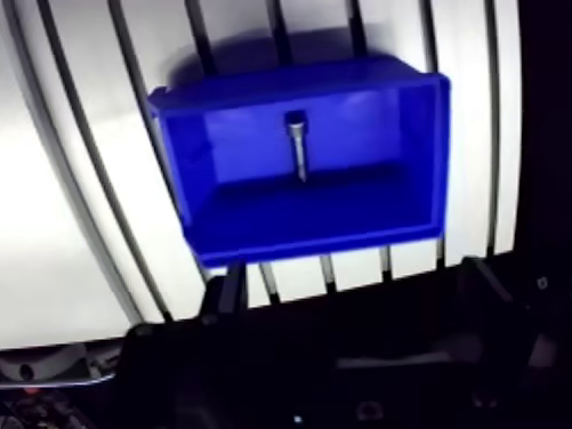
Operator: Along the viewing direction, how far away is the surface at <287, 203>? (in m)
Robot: 0.297 metres
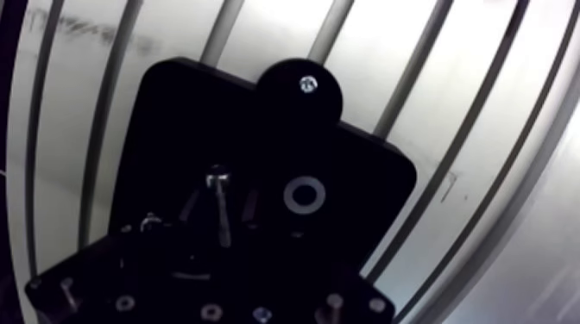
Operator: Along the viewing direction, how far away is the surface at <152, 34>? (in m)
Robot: 0.149 metres
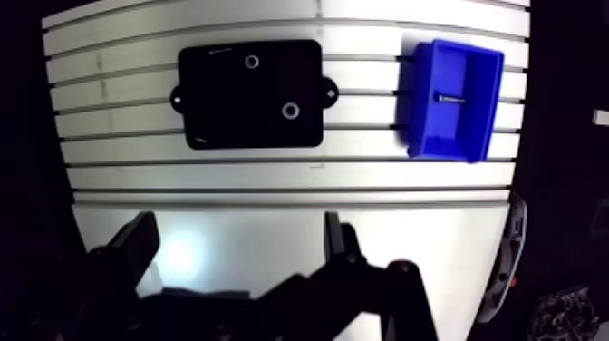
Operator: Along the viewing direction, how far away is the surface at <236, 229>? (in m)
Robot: 0.559 metres
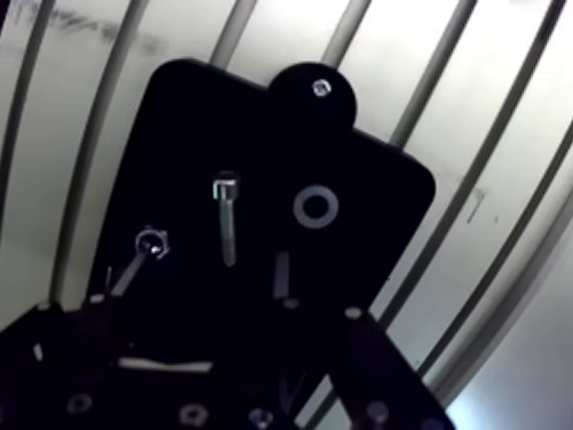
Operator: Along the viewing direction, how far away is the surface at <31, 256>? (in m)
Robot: 0.238 metres
